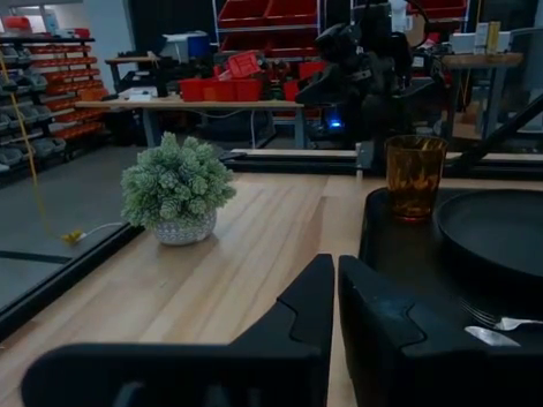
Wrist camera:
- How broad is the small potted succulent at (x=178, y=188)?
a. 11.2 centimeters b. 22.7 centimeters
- a
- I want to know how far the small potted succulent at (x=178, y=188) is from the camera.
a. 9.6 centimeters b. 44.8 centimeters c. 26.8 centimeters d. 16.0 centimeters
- b
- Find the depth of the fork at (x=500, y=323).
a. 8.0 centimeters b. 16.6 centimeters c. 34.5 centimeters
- c
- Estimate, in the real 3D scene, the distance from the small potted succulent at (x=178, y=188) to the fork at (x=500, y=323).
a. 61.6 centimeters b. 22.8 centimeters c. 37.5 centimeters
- c
